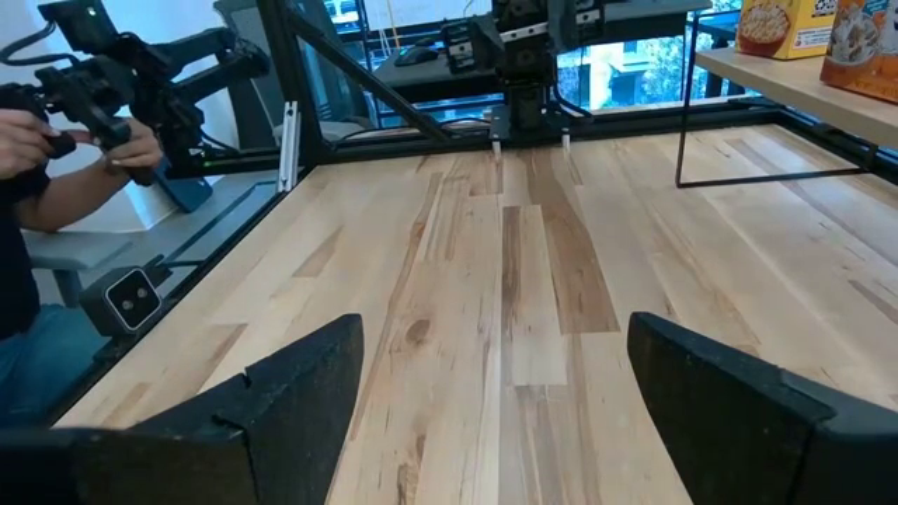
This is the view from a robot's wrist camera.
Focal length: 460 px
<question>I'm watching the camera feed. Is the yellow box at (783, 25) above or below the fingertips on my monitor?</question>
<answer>above</answer>
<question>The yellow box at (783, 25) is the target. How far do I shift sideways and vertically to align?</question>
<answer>right 25.2 centimetres, then up 9.9 centimetres</answer>
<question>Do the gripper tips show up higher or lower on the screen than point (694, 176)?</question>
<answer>lower</answer>
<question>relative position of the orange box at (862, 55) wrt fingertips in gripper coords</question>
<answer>right 22.4 centimetres, then up 7.1 centimetres, then forward 19.1 centimetres</answer>
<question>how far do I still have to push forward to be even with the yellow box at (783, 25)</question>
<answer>31.1 centimetres</answer>
